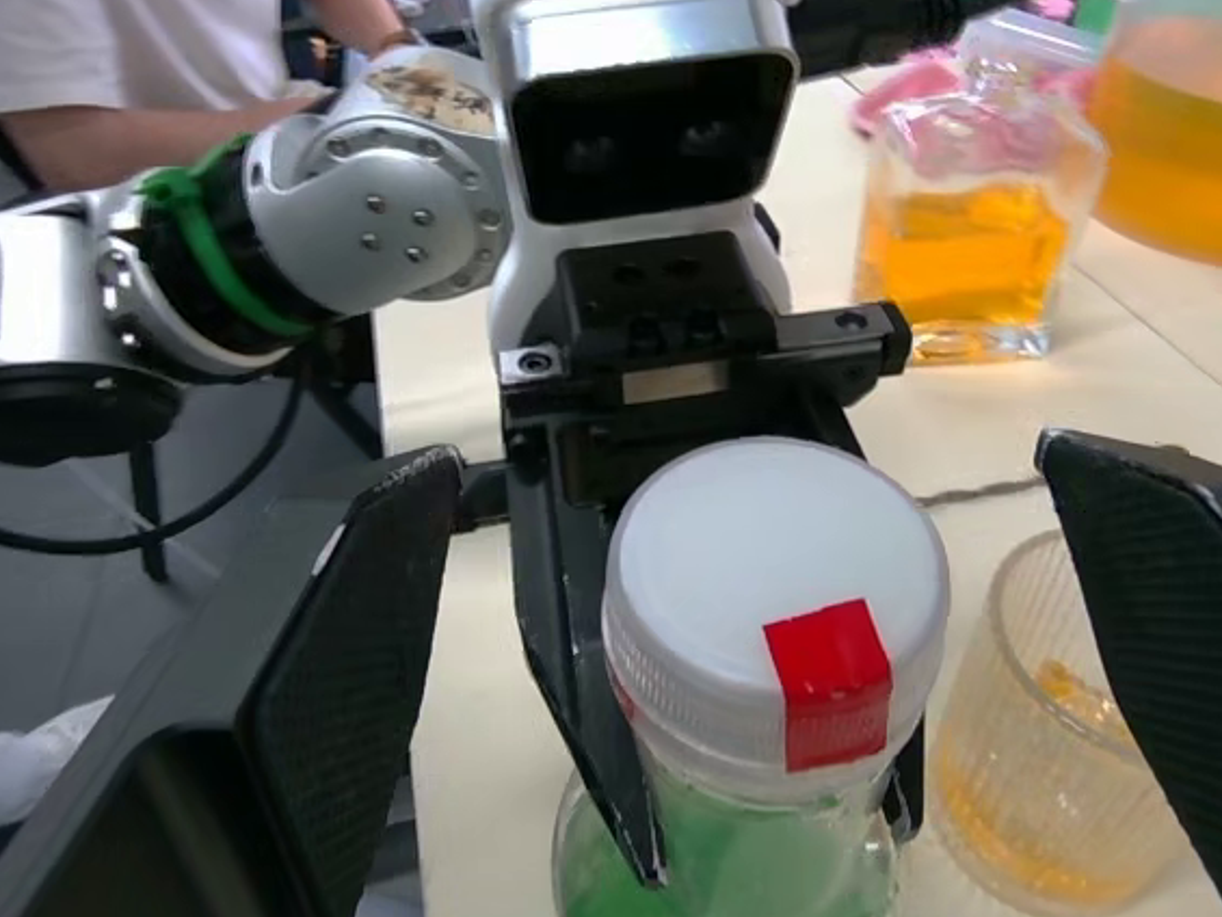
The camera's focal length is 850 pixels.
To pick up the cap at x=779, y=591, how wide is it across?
~35 mm
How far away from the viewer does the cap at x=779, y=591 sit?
~85 mm
